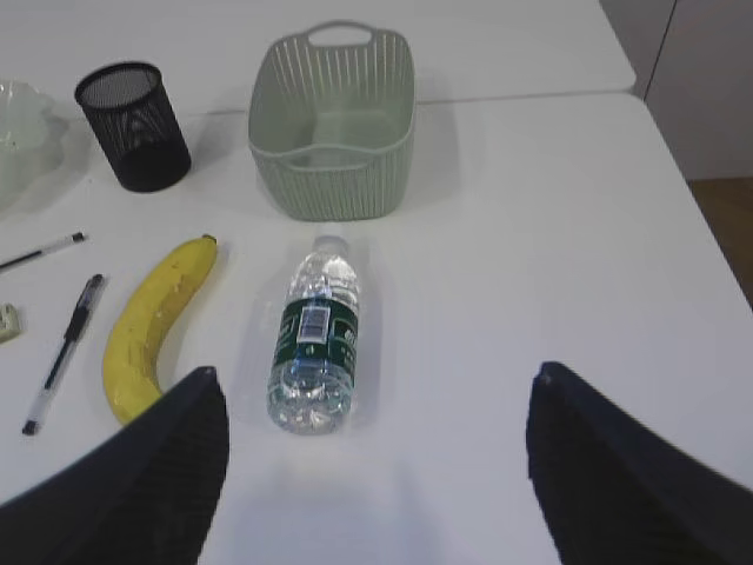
Input: What's the left-right separation from the fingertips to the bottle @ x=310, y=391?
Output: Left: 1.5 inches.
